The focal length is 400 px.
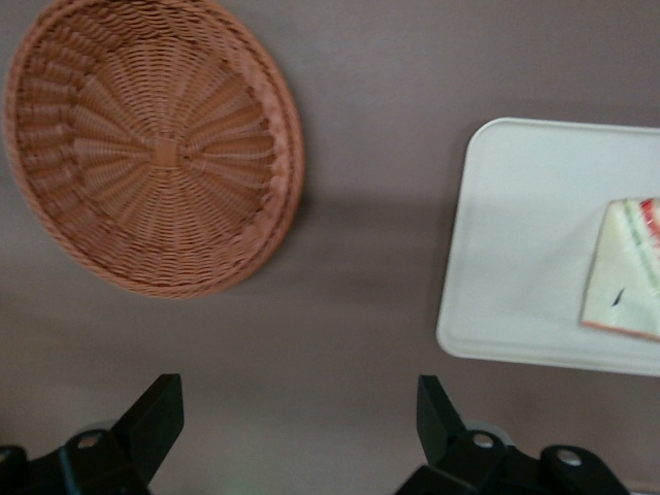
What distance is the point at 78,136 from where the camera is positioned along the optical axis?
42.0cm

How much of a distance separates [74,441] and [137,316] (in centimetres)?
43.3

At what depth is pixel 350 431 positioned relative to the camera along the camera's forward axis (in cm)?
52.3

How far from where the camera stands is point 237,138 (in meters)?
0.408

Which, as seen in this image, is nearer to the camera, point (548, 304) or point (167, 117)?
point (167, 117)

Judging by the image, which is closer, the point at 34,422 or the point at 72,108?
the point at 72,108

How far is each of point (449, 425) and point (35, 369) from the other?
2.015 ft

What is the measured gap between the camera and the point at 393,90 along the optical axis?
39.3cm

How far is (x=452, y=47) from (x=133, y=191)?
0.359 meters

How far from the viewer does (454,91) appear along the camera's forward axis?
388mm

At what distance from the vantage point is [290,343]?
1.607ft

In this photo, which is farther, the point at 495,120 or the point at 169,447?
the point at 495,120

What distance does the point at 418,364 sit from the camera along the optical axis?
484mm

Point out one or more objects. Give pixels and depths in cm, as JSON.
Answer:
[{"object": "wicker basket", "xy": [155, 144], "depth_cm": 41.8}, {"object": "tray", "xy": [515, 257], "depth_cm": 43.2}, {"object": "sandwich", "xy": [625, 270], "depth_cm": 42.7}]

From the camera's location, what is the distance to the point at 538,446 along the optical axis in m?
0.506

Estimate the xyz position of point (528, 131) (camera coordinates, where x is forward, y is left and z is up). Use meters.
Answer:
(0.392, -0.193, 0.120)

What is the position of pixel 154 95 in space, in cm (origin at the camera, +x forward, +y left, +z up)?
(40.1, 18.0, 15.9)
